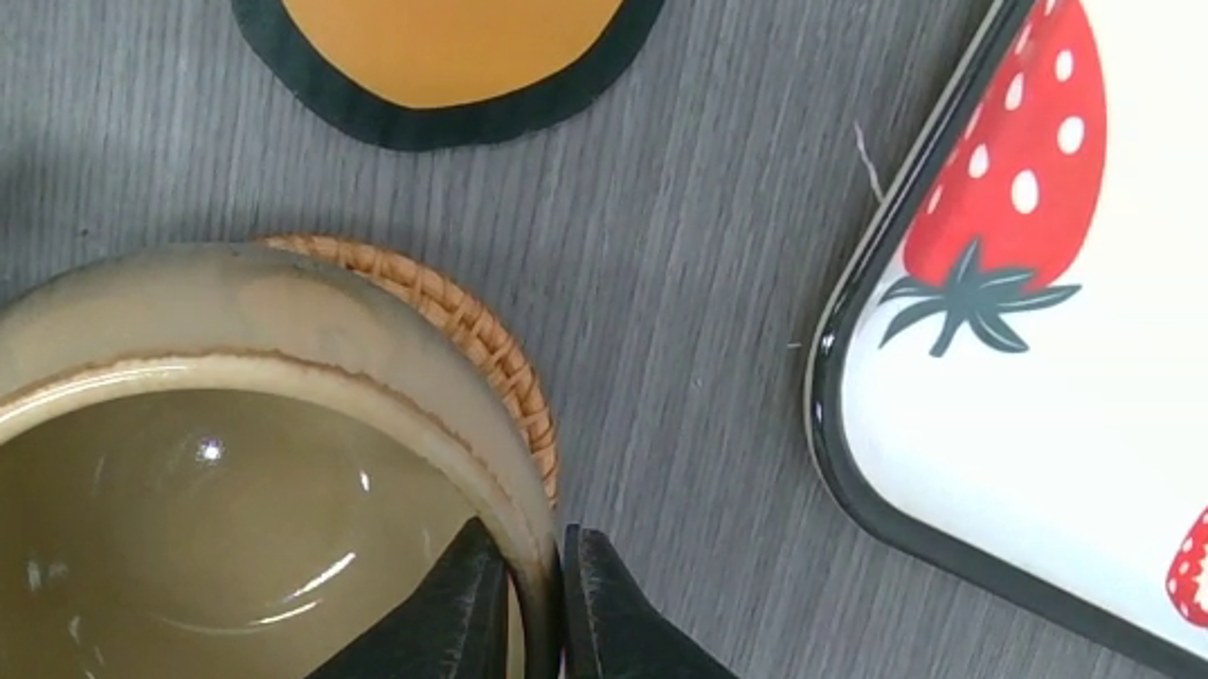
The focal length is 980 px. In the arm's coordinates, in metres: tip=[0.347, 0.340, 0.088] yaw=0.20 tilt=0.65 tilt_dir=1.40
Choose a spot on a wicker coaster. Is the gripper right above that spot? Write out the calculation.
Wicker coaster: at (455, 300)
Going straight down, the gripper lands at: (450, 421)
Error right in the picture ≈ 0.000 m
Error up in the picture ≈ 0.027 m
Picture right, in the arm's axes = (cos(yaw), sin(yaw)) = (cos(0.20), sin(0.20)) = (0.980, 0.199)
Picture up, in the arm's axes = (-sin(yaw), cos(yaw)) = (-0.199, 0.980)
Move = error right · picture right + error up · picture up = 0.000 · (0.980, 0.199) + 0.027 · (-0.199, 0.980) = (-0.005, 0.026) m
Target = tip + move = (0.347, 0.340) + (-0.005, 0.026) = (0.342, 0.366) m
Length of the move = √((-0.005)² + 0.026²) = 0.026 m
Lined up (within 0.02 m)? 0.026 ≥ 0.02, so no
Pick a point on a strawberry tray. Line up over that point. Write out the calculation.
Strawberry tray: at (1157, 360)
Going straight down, the gripper lands at: (450, 421)
Error right in the picture ≈ 0.183 m
Error up in the picture ≈ 0.007 m
Picture right, in the arm's axes = (cos(yaw), sin(yaw)) = (cos(0.20), sin(0.20)) = (0.980, 0.199)
Picture up, in the arm's axes = (-sin(yaw), cos(yaw)) = (-0.199, 0.980)
Move = error right · picture right + error up · picture up = 0.183 · (0.980, 0.199) + 0.007 · (-0.199, 0.980) = (0.178, 0.043) m
Target = tip + move = (0.347, 0.340) + (0.178, 0.043) = (0.525, 0.383) m
Length of the move = √(0.178² + 0.043²) = 0.183 m
Lined up before the move (within 0.02 m)? 0.183 ≥ 0.02, so no
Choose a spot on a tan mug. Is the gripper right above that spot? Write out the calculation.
Tan mug: at (190, 462)
Going straight down, the gripper lands at: (450, 421)
Error right in the picture ≈ -0.052 m
Error up in the picture ≈ 0.007 m (measured in the arm's xy plane; from this camera angle, the point appears below the landing spot)
Picture right, in the arm's axes = (cos(yaw), sin(yaw)) = (cos(0.20), sin(0.20)) = (0.980, 0.199)
Picture up, in the arm's axes = (-sin(yaw), cos(yaw)) = (-0.199, 0.980)
Move = error right · picture right + error up · picture up = -0.052 · (0.980, 0.199) + 0.007 · (-0.199, 0.980) = (-0.052, -0.003) m
Target = tip + move = (0.347, 0.340) + (-0.052, -0.003) = (0.295, 0.337) m
Length of the move = √((-0.052)² + (-0.003)²) = 0.052 m
Lined up (within 0.02 m)? 0.052 ≥ 0.02, so no
